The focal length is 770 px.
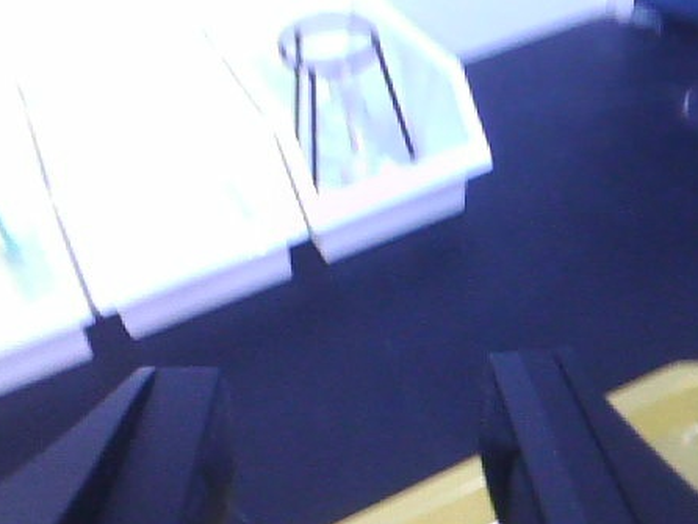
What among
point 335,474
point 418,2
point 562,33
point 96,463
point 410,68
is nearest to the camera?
point 96,463

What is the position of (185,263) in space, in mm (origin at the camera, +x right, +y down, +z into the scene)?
(-114, 1, 539)

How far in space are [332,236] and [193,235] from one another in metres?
0.128

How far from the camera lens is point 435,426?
1.643ft

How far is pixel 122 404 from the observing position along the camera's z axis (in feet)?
0.344

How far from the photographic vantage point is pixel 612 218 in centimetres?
62.7

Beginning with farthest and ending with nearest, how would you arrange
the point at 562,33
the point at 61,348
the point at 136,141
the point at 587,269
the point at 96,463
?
the point at 562,33, the point at 136,141, the point at 587,269, the point at 61,348, the point at 96,463

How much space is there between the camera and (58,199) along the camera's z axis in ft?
1.723

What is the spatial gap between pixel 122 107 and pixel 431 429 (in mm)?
400

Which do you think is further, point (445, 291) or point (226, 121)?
point (226, 121)

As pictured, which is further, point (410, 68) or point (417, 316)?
point (410, 68)

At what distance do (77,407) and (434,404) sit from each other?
24.5cm

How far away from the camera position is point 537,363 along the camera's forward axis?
0.112 meters

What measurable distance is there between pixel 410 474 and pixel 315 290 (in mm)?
175

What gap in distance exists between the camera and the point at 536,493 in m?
0.089

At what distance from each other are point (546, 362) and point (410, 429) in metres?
0.399

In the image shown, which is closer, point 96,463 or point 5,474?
point 96,463

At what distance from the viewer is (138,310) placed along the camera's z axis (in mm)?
562

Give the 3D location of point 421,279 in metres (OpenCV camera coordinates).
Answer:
(0.057, 0.013, 0.599)

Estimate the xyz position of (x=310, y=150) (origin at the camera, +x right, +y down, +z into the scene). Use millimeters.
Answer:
(-31, -91, 625)

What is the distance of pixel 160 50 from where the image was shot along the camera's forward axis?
67.6cm

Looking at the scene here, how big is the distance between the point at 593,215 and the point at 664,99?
0.626 feet

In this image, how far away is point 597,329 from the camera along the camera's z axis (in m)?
0.546
